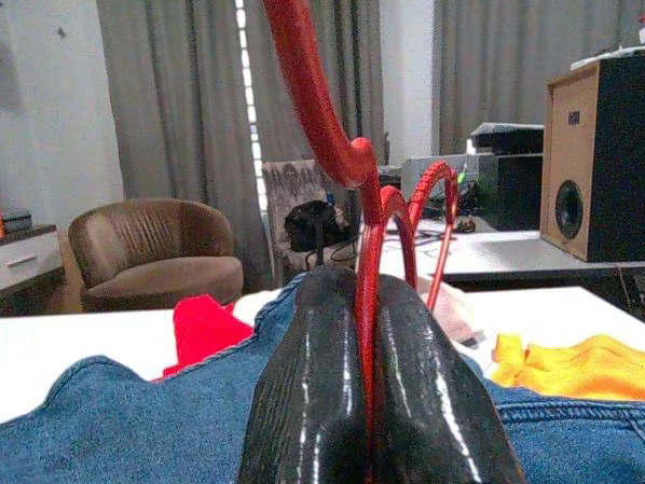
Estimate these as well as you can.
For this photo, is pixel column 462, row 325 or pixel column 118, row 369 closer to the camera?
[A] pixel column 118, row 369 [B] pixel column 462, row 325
[A]
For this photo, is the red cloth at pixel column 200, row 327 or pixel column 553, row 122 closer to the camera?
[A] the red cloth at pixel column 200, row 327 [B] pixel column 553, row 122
[A]
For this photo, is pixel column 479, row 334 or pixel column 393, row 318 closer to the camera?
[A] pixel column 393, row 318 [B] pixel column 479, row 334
[A]
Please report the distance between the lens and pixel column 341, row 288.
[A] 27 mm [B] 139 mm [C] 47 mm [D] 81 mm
[D]
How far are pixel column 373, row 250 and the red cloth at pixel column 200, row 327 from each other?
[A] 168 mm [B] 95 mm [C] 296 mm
[C]
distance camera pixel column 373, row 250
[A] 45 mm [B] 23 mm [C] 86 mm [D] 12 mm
[C]
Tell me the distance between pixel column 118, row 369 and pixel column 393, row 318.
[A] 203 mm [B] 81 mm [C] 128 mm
[A]
